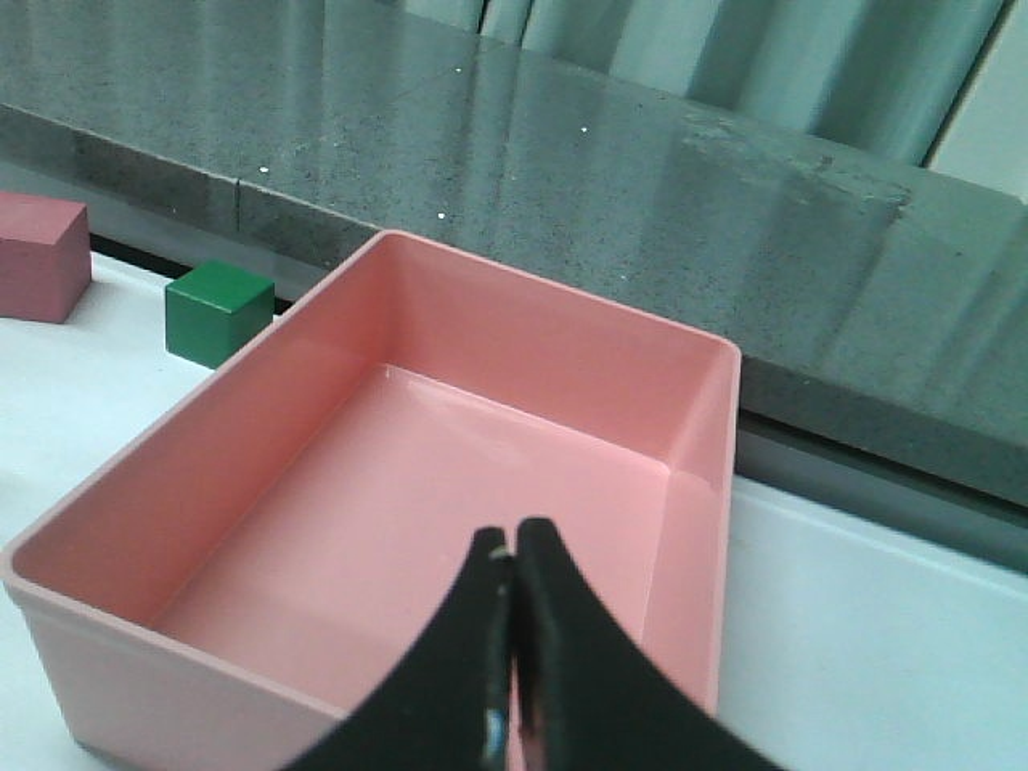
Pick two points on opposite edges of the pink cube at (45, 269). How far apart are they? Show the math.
Actual span ≈ 8.2 cm
Edge pixels: (45, 198), (45, 320)
Span in pixels = 320 - 198 = 122 px
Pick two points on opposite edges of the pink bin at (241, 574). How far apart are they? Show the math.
Actual span ≈ 30.4 cm
Edge pixels: (14, 541), (733, 447)
Span in pixels = √((733 - 14)² + (541 - 447)²) = 725 px
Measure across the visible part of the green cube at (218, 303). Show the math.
Actual span ≈ 6.7 cm
Edge pixels: (196, 362), (232, 266)
Span in pixels = √((232 - 196)² + (362 - 266)²) = 103 px
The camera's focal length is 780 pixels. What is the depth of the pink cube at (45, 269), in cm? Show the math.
Depth = focal length × actual span / span in pixels = 780 × 8.2 / 122 = 52.4 cm
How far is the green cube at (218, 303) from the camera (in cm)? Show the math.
Depth = focal length × actual span / span in pixels = 780 × 6.7 / 103 = 50.7 cm
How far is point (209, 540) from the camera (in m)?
0.380
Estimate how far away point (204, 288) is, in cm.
49.3
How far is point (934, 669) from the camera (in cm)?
43.3
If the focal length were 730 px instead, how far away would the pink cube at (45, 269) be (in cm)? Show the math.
Depth = focal length × actual span / span in pixels = 730 × 8.2 / 122 = 49.1 cm
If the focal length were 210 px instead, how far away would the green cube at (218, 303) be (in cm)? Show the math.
Depth = focal length × actual span / span in pixels = 210 × 6.7 / 103 = 13.7 cm
